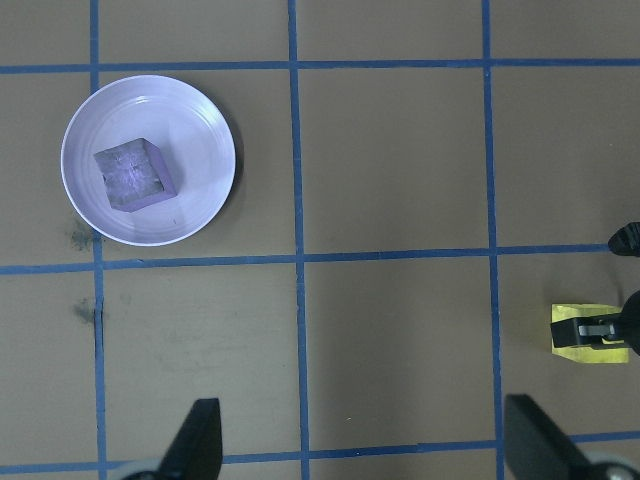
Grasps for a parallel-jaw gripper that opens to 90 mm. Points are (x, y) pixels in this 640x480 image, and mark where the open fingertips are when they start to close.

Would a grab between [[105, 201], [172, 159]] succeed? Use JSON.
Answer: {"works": true}

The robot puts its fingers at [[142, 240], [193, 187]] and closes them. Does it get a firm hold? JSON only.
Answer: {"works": false, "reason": "slips"}

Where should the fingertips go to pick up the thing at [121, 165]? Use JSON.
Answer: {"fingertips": [[116, 211], [154, 141]]}

